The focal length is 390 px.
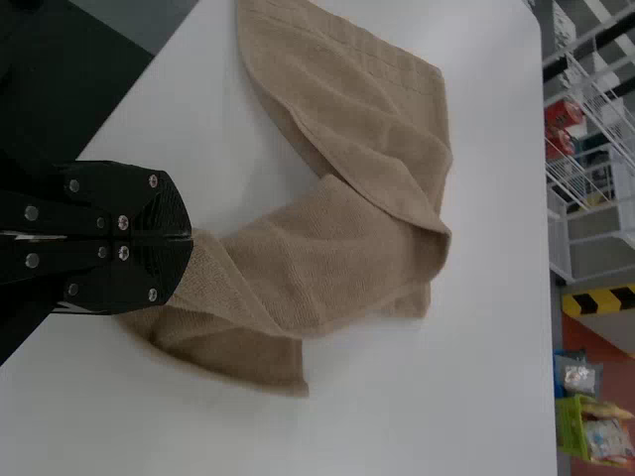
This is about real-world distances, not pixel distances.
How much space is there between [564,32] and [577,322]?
3.078 m

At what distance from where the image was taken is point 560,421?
5.586 feet

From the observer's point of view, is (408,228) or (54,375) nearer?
(54,375)

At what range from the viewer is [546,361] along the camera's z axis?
1.715ft

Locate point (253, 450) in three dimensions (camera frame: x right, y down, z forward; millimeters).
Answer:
(-50, 158, 285)

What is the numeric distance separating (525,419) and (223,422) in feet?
1.222

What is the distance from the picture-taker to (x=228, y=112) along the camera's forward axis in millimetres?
362

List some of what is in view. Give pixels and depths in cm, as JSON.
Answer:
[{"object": "towel", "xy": [337, 258], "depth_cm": 31.8}]

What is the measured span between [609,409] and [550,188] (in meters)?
1.165

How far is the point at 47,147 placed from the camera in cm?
70.0

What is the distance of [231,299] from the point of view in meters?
0.267

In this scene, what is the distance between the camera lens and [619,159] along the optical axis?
1968mm

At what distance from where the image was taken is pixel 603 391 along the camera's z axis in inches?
85.64

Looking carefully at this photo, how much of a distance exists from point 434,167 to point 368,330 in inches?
8.83

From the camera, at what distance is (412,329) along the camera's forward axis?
40.7 cm

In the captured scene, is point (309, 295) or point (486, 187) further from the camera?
point (486, 187)

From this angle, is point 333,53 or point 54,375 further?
point 333,53

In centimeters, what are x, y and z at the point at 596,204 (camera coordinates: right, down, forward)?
(147.6, -16.7, 208.0)
